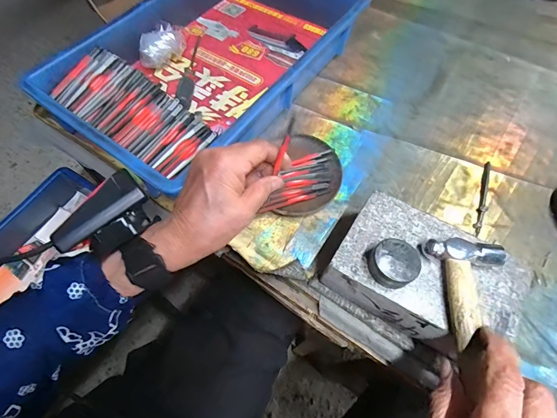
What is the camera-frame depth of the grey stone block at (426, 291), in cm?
30.4
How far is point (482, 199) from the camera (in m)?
0.373
